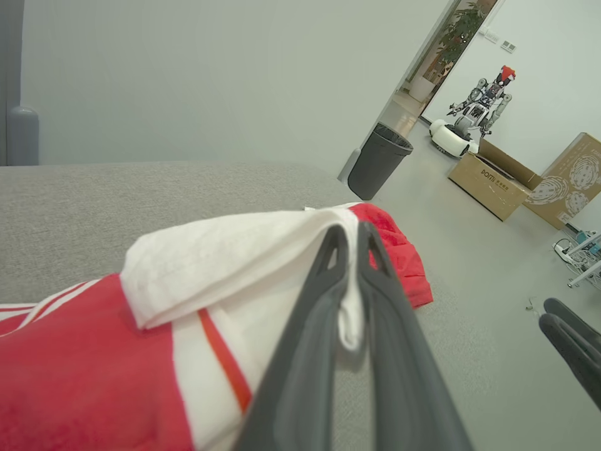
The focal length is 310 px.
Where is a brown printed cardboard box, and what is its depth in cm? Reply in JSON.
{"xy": [588, 165], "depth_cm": 285.1}
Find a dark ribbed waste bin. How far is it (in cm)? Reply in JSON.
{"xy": [385, 149], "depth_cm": 127.2}
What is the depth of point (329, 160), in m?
1.175
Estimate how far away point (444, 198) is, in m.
2.205
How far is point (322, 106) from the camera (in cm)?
96.4
